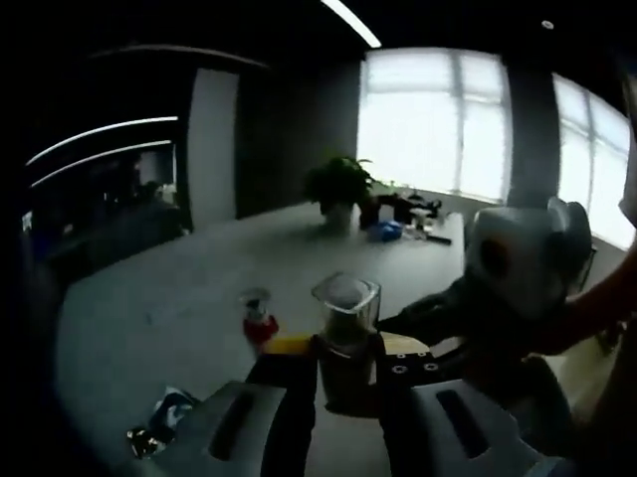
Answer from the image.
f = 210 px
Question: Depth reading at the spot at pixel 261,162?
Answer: roughly 9.4 feet

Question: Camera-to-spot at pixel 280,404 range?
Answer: roughly 0.2 feet

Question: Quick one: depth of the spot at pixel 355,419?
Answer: roughly 0.7 feet

